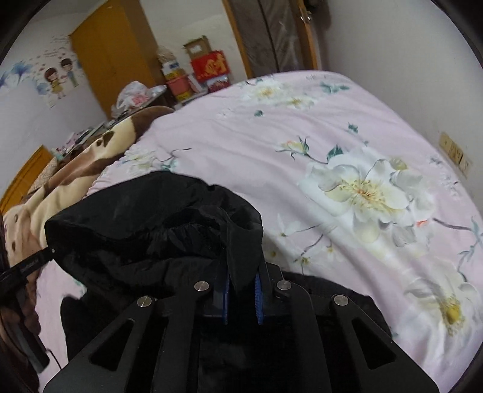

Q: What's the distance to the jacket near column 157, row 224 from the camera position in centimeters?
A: The jacket near column 157, row 224 sits 20.5cm from the camera.
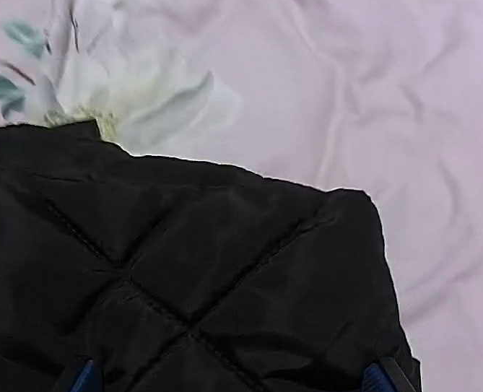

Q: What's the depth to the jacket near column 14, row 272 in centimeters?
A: The z-distance from the camera to the jacket near column 14, row 272 is 15.7cm.
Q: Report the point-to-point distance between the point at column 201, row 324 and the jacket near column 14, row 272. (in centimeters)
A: As the crow flies, the point at column 201, row 324 to the jacket near column 14, row 272 is 7.8cm.
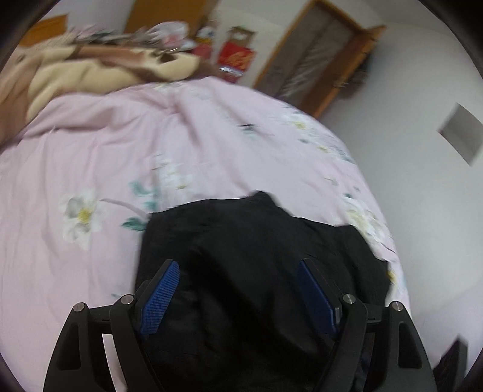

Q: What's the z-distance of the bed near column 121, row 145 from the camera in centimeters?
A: In camera coordinates, the bed near column 121, row 145 has a depth of 30.3cm.
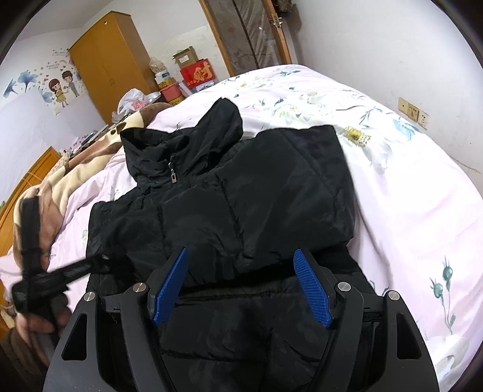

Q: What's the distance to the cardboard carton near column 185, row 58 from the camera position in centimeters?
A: The camera is separated from the cardboard carton near column 185, row 58 by 177.3cm.
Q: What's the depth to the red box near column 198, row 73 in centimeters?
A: The red box near column 198, row 73 is at a depth of 193.0cm.
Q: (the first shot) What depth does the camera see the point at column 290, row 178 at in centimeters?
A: The distance between the lens and the point at column 290, row 178 is 27.9cm.
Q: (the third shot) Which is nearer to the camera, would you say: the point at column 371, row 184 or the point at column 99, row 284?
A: From the camera's viewpoint, the closer of the point at column 371, row 184 and the point at column 99, row 284 is the point at column 99, row 284.
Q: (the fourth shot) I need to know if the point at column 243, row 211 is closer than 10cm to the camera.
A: no
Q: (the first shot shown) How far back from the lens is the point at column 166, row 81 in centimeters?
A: From the lens, the point at column 166, row 81 is about 170.6cm away.
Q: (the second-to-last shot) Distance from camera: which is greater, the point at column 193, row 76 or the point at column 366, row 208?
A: Comparing the point at column 193, row 76 with the point at column 366, row 208, the object at greater depth is the point at column 193, row 76.
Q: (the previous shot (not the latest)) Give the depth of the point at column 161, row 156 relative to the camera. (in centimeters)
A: Relative to the camera, the point at column 161, row 156 sits at a depth of 32.0cm.
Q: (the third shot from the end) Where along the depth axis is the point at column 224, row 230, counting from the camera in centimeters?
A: From where the picture was taken, the point at column 224, row 230 is about 15.5cm away.
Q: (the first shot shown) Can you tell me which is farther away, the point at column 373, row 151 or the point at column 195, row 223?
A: Checking the point at column 373, row 151 against the point at column 195, row 223, the farther from the camera turns out to be the point at column 373, row 151.
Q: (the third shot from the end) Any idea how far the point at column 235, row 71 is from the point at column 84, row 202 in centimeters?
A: The point at column 235, row 71 and the point at column 84, row 202 are 14.2cm apart.
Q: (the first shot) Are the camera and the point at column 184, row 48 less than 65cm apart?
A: no
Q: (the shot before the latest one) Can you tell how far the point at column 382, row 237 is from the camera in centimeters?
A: Measured from the camera, the point at column 382, row 237 is 46.7cm away.
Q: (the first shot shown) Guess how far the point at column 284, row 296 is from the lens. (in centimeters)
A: Judging by eye, the point at column 284, row 296 is 6.9cm from the camera.
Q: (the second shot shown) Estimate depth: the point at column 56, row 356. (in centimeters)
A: The z-distance from the camera to the point at column 56, row 356 is 14.8cm.
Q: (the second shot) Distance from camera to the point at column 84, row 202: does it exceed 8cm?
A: yes
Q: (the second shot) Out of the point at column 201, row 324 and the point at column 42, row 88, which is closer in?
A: Between the point at column 42, row 88 and the point at column 201, row 324, the nearer to the camera turns out to be the point at column 201, row 324.
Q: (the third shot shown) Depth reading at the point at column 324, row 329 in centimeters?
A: The point at column 324, row 329 sits 6.2cm from the camera.
